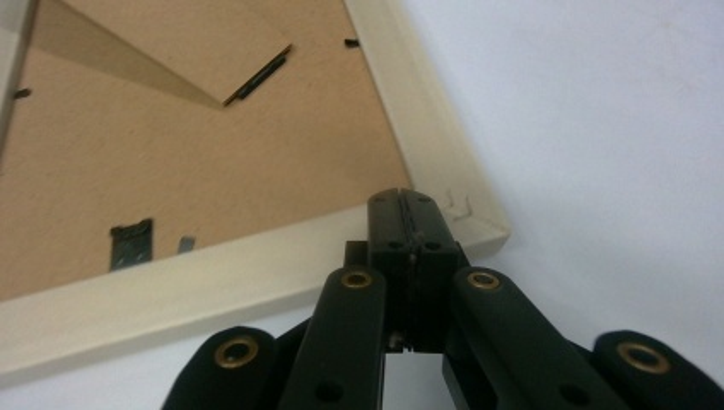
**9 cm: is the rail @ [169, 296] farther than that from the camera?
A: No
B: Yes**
B

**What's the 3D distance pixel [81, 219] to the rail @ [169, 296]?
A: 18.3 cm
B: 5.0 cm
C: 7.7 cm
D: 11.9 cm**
B

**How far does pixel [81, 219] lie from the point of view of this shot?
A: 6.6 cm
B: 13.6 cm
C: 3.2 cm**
B

